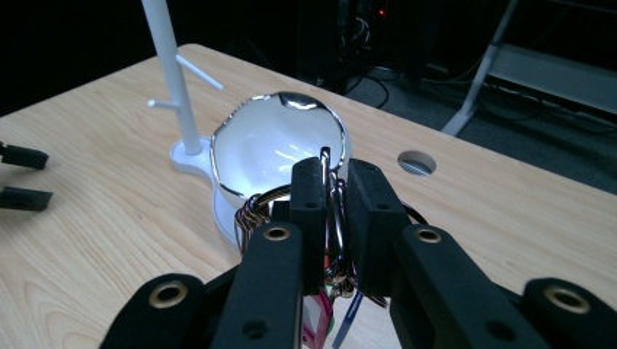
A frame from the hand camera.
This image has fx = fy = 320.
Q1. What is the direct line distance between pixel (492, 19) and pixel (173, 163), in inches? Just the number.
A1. 69.5

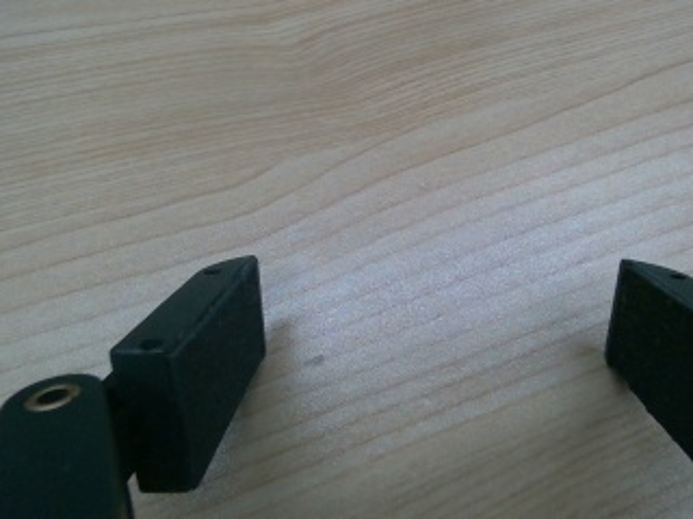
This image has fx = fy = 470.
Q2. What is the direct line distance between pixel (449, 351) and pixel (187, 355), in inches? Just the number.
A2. 2.5

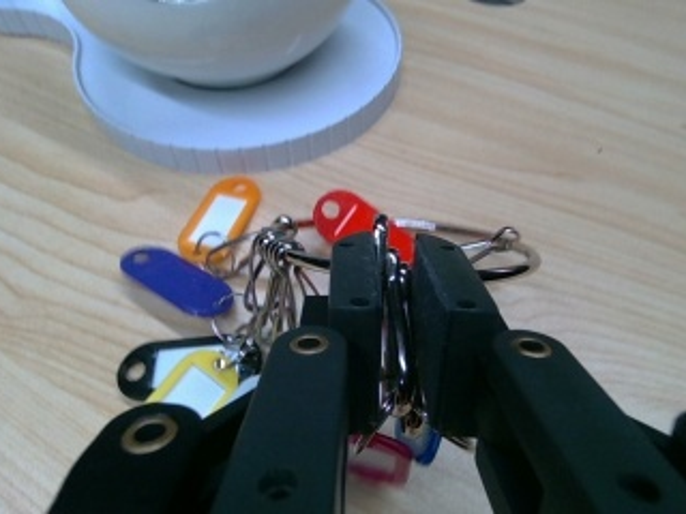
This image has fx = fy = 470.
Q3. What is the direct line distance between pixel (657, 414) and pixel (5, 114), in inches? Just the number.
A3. 12.3

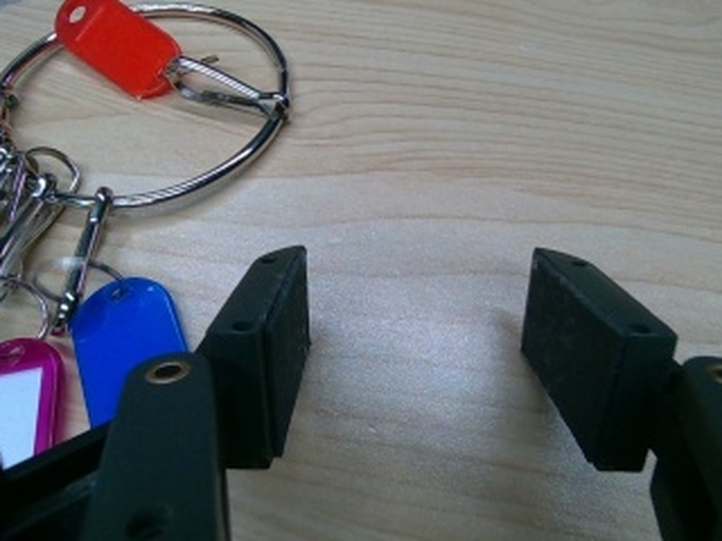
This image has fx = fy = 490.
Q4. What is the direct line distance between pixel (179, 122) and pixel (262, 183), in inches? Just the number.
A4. 1.4

